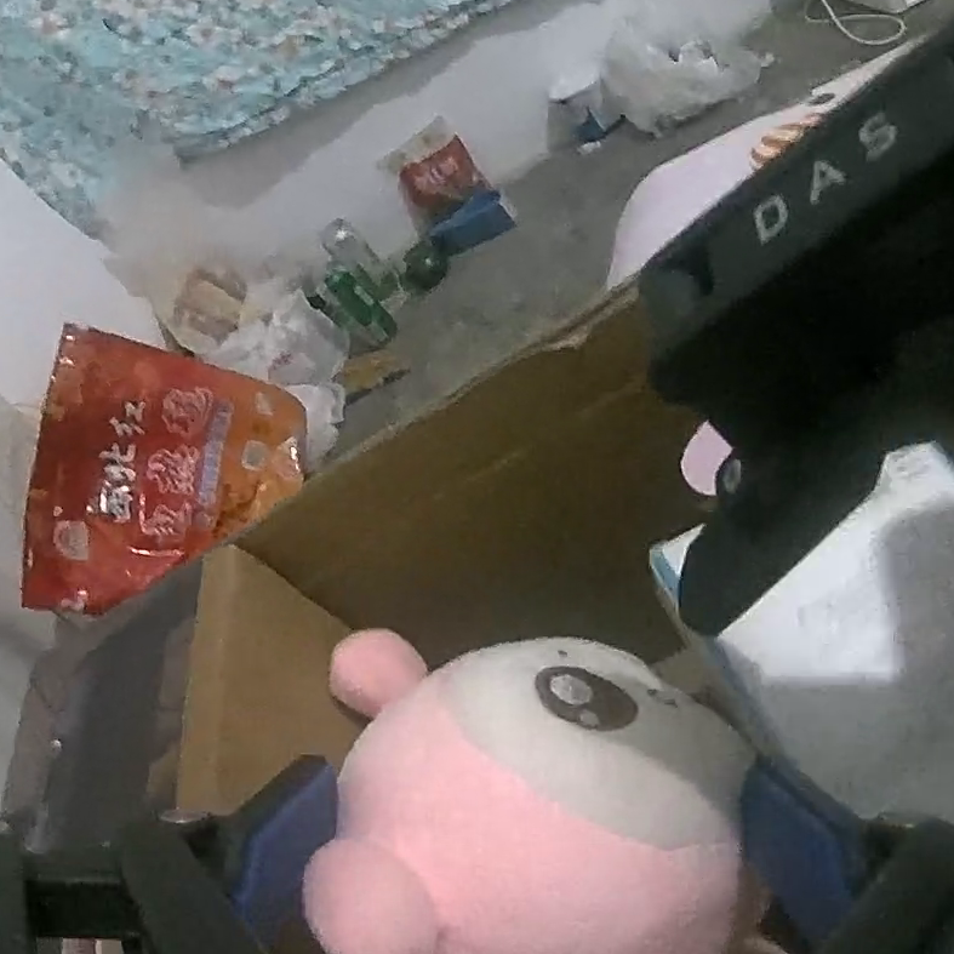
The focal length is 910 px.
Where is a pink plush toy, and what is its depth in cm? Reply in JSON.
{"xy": [531, 853], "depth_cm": 12.1}
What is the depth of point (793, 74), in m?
1.321
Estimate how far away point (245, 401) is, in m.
1.293
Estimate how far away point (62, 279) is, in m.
1.480
